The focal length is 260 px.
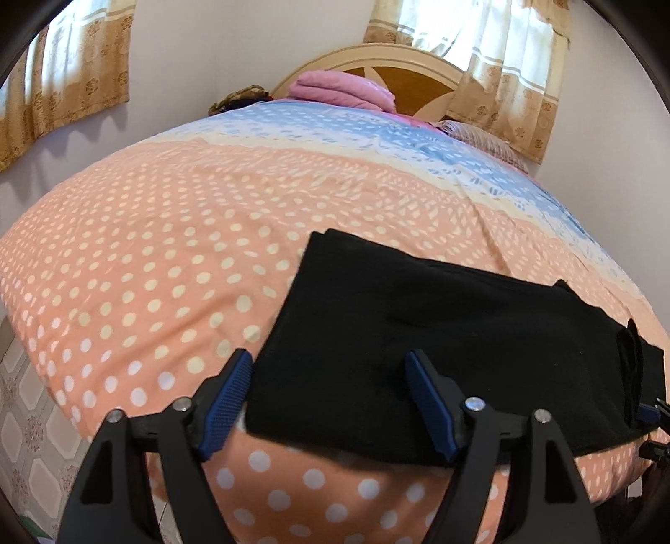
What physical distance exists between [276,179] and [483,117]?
5.879 ft

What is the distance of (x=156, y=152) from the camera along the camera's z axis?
330mm

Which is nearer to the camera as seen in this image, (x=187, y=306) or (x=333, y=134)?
(x=187, y=306)

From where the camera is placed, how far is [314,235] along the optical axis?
0.17 metres

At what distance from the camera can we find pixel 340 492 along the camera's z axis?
0.09m

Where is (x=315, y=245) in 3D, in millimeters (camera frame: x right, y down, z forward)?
(-7, -26, 160)

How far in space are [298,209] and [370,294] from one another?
132mm

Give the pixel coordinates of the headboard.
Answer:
(398,69)

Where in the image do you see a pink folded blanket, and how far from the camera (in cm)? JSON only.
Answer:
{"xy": [343, 87], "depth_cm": 107.9}

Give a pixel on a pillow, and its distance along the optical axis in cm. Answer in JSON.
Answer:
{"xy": [485, 139], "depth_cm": 116.4}

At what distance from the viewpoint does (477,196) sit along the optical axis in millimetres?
389

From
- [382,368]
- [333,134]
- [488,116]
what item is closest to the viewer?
[382,368]

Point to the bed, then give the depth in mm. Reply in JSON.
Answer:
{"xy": [166, 250], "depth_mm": 167}

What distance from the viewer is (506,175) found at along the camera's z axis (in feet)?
2.34

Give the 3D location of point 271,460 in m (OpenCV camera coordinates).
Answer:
(-0.024, 0.076, 0.091)

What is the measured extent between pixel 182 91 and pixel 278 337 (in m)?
1.95

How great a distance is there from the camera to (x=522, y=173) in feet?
3.48

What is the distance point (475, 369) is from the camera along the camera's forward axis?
0.12m

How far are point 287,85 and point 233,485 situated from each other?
2043 mm

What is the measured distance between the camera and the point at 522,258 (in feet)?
0.82

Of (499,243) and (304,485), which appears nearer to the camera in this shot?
(304,485)
